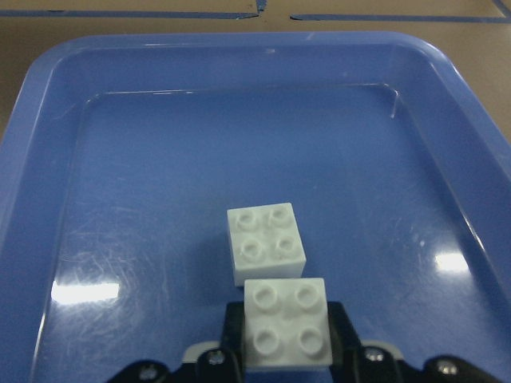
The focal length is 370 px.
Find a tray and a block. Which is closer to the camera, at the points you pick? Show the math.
Tray: at (140, 136), depth ≈ 23.0 cm
Block: at (267, 247), depth ≈ 16.7 cm
Compare the depths: 16.7 < 23.0
Closer: block
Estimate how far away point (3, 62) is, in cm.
26.7
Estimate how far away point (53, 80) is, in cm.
21.5
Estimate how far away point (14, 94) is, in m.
0.247
